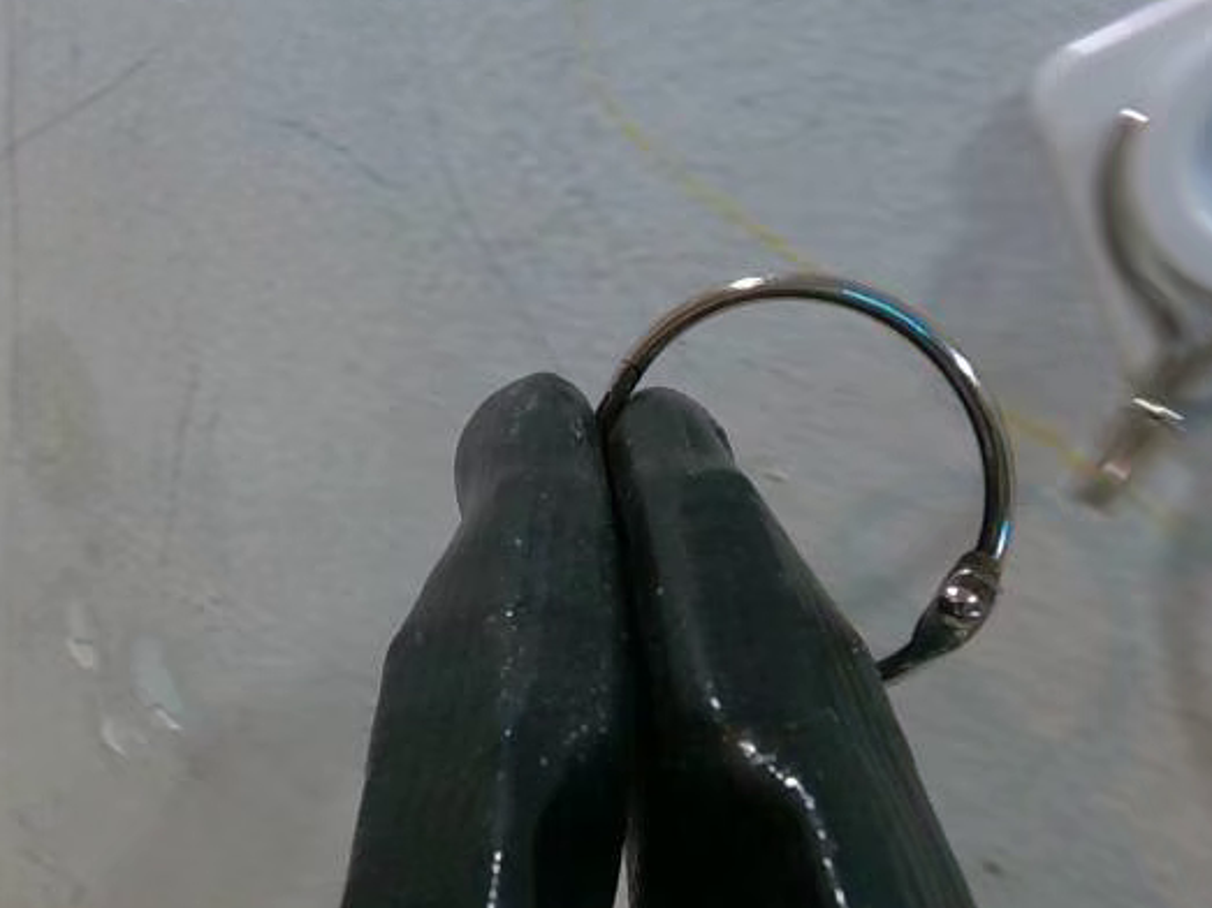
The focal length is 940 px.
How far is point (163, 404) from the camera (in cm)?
24.1
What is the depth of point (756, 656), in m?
0.06
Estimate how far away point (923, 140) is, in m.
0.12
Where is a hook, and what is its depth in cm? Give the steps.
Location: (1164, 353)
Endpoints: (1154, 1), (1154, 452)
Span in pixels = 452 - 1 = 451 px
Physical span ≈ 5.2 cm
Depth = focal length × physical span / span in pixels = 940 × 5.2 / 451 = 10.8 cm
